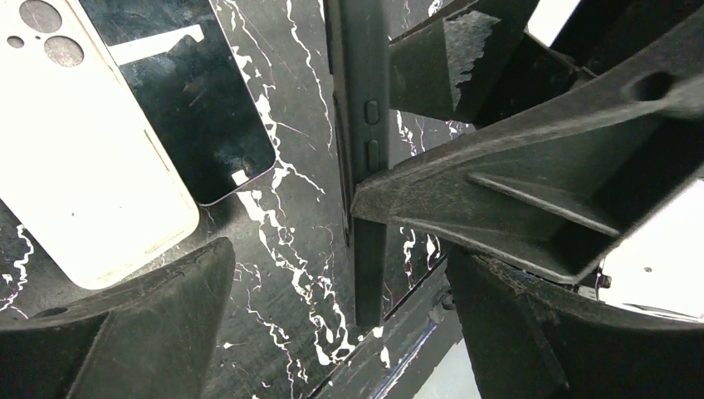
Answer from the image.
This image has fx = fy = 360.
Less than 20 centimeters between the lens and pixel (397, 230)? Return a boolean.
False

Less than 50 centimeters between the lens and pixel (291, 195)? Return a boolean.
True

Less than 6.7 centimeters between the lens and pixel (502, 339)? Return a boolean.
False

